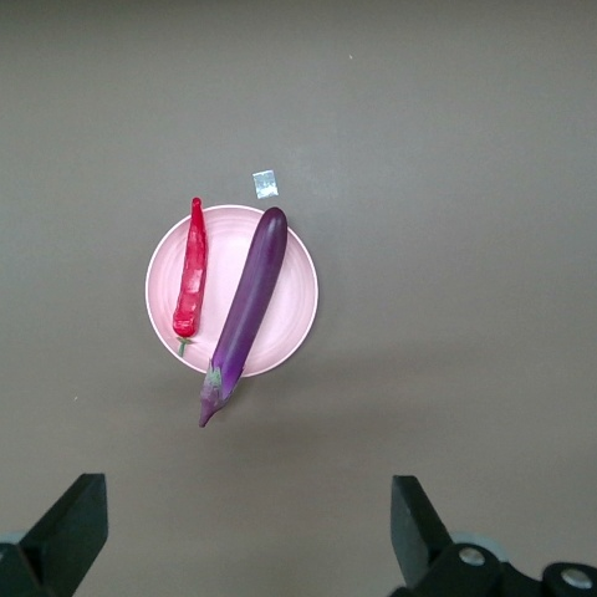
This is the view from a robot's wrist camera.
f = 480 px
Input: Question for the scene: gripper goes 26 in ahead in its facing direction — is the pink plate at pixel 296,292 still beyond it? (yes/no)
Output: No
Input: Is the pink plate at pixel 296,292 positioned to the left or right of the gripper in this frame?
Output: Looks like right.
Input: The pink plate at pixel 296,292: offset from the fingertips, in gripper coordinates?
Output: Move 1.1 in right, 1.6 in up and 15.7 in forward.
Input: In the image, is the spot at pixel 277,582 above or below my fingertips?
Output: In the image, the spot at pixel 277,582 is below the fingertips.
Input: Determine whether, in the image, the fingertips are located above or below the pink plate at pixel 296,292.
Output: In the image, the fingertips are below the pink plate at pixel 296,292.
